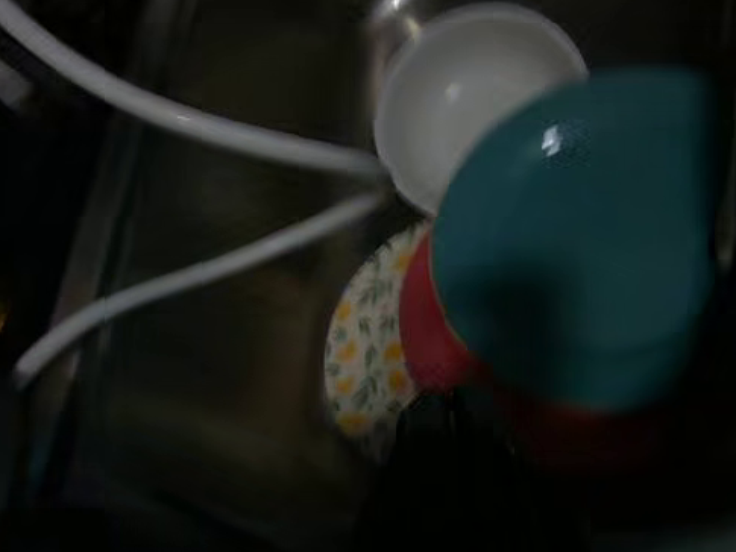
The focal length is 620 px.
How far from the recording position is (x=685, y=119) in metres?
0.33

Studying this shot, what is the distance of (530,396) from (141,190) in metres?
0.25

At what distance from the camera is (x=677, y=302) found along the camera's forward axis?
0.31 m

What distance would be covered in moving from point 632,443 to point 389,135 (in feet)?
0.85

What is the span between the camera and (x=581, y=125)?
363 mm

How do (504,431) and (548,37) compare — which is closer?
(504,431)

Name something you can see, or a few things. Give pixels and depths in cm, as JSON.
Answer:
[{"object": "teal plate", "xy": [578, 228], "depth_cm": 34.8}]

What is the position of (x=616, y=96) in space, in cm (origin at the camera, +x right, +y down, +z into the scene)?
(14.5, -10.5, 35.4)

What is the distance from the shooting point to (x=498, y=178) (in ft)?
1.25

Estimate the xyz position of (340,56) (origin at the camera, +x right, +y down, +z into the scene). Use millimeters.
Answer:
(-22, -182, 516)

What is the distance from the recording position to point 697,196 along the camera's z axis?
12.47 inches

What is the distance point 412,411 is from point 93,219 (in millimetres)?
304

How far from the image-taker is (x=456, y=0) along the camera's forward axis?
20.68 inches

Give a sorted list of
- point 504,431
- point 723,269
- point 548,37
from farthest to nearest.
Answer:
point 548,37 → point 723,269 → point 504,431

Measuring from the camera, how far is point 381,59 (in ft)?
1.73

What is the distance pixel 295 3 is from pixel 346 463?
341 mm

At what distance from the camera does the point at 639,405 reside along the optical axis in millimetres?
296
